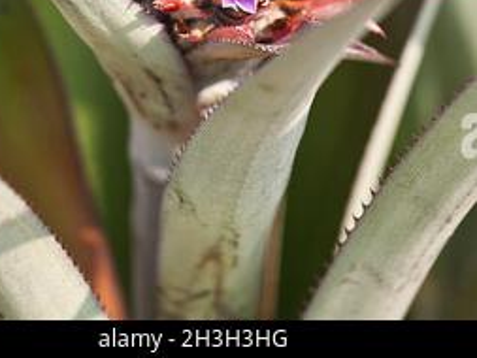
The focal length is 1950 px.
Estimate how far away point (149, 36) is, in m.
0.510
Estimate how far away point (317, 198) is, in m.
0.666
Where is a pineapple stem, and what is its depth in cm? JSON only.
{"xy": [148, 210], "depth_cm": 59.4}
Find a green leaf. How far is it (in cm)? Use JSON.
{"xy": [246, 176], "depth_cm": 50.6}
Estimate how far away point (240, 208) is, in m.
0.521
